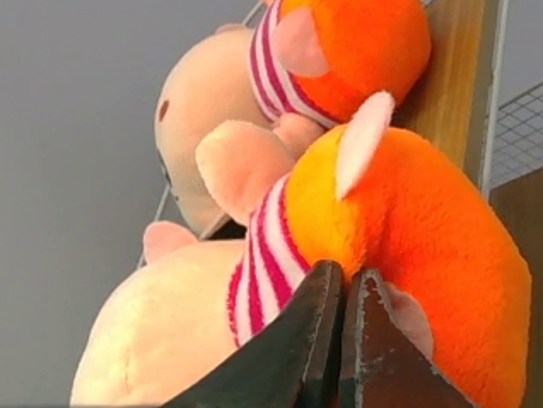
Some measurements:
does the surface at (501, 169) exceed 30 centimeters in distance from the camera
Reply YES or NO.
YES.
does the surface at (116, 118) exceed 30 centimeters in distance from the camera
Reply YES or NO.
YES.
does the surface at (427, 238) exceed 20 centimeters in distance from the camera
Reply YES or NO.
NO.
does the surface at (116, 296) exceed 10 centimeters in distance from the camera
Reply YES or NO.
YES.
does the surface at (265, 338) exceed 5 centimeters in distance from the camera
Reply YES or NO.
YES.
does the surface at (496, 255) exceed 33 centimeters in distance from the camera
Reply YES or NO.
NO.
